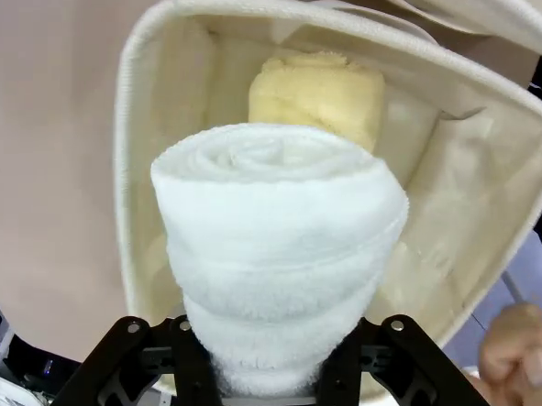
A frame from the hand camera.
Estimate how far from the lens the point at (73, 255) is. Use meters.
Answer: 0.319 meters.
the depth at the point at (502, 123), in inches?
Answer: 7.4 inches.
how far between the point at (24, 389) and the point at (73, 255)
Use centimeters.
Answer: About 134.5 centimeters, straight-line.
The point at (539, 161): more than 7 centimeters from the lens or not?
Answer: yes
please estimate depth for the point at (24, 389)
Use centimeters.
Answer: Its depth is about 100.3 centimeters.
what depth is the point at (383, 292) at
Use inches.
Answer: The depth is 11.9 inches.
